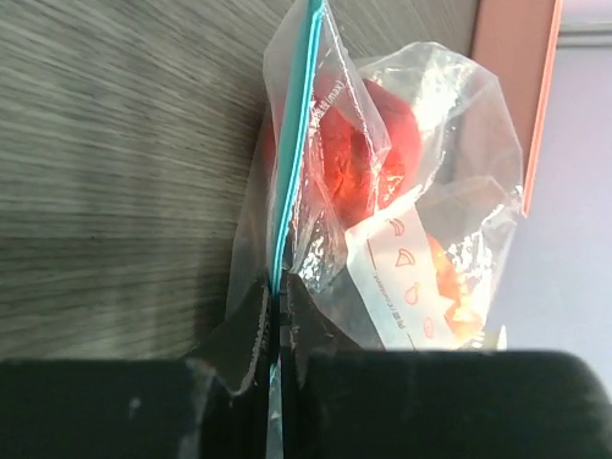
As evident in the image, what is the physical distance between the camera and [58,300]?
0.12m

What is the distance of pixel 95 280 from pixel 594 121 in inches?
32.22

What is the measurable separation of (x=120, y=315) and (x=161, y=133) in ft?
0.18

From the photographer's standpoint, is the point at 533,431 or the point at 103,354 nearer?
the point at 533,431

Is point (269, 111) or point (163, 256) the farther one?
point (269, 111)

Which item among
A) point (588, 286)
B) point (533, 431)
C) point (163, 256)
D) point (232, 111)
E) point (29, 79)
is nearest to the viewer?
point (533, 431)

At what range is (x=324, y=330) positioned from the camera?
0.320 feet

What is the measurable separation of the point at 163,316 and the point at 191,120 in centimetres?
6.5

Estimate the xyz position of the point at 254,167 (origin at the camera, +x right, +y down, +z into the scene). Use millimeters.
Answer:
(-20, -25, 190)

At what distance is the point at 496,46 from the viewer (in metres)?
0.56

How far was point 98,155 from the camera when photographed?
0.12 m

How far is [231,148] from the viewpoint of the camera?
177 millimetres

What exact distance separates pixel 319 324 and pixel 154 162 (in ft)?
0.25

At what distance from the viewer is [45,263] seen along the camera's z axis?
0.12 m

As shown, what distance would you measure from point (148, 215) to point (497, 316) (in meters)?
0.75

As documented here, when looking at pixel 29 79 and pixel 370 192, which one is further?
pixel 370 192

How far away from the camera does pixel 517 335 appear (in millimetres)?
778

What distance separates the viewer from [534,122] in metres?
0.53

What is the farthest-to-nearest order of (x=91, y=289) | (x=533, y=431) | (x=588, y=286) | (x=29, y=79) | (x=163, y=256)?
(x=588, y=286) → (x=163, y=256) → (x=91, y=289) → (x=29, y=79) → (x=533, y=431)

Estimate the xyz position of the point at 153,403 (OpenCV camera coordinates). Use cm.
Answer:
(-1.0, 1.2, 3.2)

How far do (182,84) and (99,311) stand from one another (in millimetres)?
73

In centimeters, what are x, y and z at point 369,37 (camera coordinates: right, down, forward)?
(3.7, -11.3, 28.2)

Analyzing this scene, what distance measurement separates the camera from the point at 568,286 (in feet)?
2.46
